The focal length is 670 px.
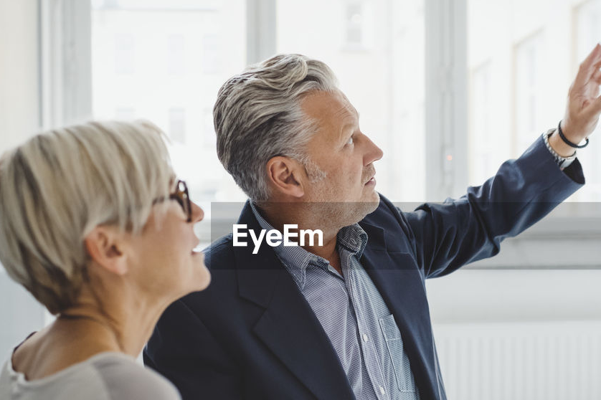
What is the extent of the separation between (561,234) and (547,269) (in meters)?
0.22

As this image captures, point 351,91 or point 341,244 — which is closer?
point 341,244

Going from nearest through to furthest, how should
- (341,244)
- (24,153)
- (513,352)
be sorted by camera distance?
1. (24,153)
2. (341,244)
3. (513,352)

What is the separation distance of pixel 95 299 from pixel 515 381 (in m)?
2.09

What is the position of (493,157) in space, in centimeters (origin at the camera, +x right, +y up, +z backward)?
(85, 19, -288)

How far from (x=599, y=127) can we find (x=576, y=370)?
110cm

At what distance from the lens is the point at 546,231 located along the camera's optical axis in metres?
2.75

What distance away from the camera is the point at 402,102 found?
294 cm

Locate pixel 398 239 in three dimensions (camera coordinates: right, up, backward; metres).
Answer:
(0.21, -0.08, -1.39)

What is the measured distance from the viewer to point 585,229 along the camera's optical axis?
2766 mm

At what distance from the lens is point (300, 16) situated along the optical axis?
2768 millimetres

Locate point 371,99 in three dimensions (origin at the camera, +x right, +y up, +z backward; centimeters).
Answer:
(30, 43, -284)

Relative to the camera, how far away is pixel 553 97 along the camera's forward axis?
9.49 feet

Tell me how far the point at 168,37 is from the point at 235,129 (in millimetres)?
1653

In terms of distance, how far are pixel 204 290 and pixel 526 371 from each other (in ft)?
5.57

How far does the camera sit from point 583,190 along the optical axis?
2955mm

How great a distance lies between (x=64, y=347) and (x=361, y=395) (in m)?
0.68

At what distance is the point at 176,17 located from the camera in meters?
2.77

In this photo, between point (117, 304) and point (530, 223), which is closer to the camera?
point (117, 304)

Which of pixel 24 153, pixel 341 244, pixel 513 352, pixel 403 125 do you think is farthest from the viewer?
pixel 403 125

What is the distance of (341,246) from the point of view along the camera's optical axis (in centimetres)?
133

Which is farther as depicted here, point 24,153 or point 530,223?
point 530,223

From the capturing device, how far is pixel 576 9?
118 inches
